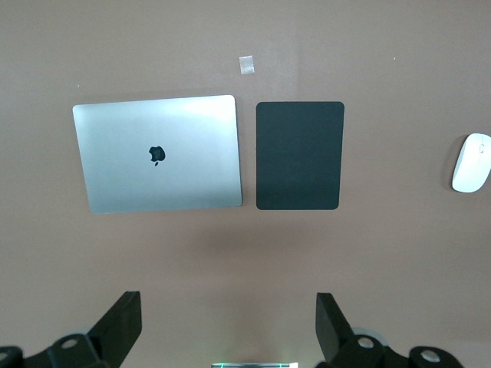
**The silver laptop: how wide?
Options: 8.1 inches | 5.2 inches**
8.1 inches

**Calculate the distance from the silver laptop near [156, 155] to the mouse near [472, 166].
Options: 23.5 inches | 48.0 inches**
23.5 inches

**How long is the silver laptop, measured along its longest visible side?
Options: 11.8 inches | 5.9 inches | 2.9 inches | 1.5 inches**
11.8 inches

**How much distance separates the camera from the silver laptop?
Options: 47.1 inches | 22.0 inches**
22.0 inches

